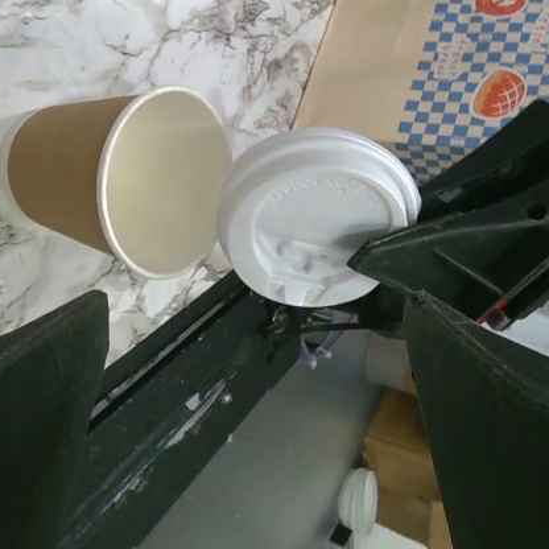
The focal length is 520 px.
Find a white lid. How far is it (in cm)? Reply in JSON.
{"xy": [308, 193], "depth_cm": 20.9}
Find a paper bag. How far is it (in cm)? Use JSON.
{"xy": [466, 15], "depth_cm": 48.1}
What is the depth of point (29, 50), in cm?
26.2
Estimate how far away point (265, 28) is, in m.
0.440
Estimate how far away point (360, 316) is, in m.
0.538
